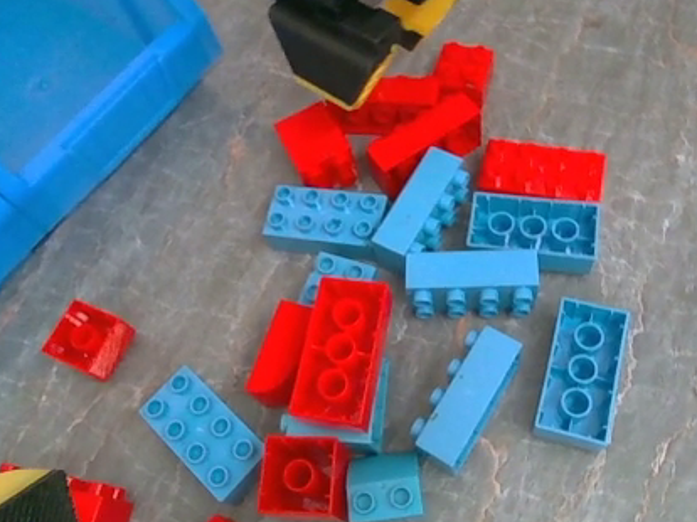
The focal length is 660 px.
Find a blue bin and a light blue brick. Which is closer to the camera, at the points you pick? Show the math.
Blue bin: at (27, 39), depth ≈ 47.3 cm
Light blue brick: at (196, 423), depth ≈ 31.5 cm
Comparison: 31.5 < 47.3
Closer to the camera: light blue brick
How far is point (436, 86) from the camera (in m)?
0.38
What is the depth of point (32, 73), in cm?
45.7
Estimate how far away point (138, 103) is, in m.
0.38
